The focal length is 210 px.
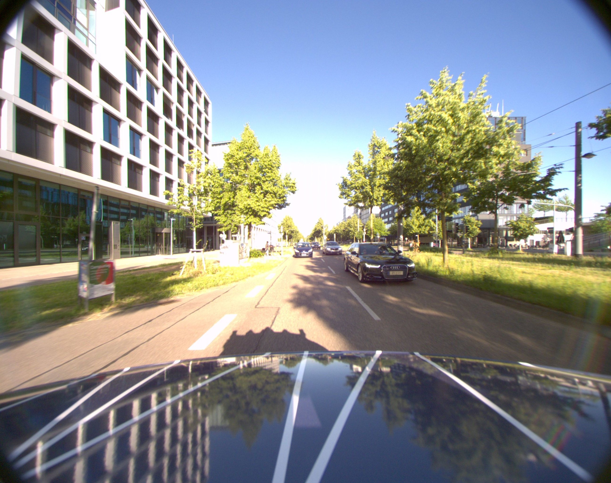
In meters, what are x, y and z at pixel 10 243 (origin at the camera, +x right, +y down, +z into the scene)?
(-19.65, -0.02, 14.24)

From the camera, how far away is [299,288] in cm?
768

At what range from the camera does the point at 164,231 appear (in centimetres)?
2825

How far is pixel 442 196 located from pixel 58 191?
26.7m

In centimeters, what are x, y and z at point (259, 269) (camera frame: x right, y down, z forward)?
(-267, 143, 1217)

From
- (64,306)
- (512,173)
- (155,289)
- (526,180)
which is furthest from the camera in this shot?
(512,173)

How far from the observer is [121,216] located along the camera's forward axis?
22.7 metres

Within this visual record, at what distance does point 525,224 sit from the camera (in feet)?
91.0

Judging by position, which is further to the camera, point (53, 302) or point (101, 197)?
point (101, 197)

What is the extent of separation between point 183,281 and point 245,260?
24.4 feet

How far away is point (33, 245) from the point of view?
15358mm

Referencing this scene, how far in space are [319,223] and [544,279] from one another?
220ft

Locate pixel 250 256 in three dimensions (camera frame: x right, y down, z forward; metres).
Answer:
(-4.88, 1.04, 18.71)

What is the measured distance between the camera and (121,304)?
5952mm

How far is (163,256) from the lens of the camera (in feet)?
84.5

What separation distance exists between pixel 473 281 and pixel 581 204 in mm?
14617

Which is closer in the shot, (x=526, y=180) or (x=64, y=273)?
(x=64, y=273)

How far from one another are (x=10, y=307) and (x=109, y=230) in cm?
1857

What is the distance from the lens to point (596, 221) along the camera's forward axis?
143ft

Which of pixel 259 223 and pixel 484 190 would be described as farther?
pixel 484 190

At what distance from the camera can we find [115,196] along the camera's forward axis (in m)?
21.1

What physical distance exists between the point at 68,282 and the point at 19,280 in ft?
8.69

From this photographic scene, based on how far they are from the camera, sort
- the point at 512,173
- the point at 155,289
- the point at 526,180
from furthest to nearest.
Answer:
the point at 512,173
the point at 526,180
the point at 155,289
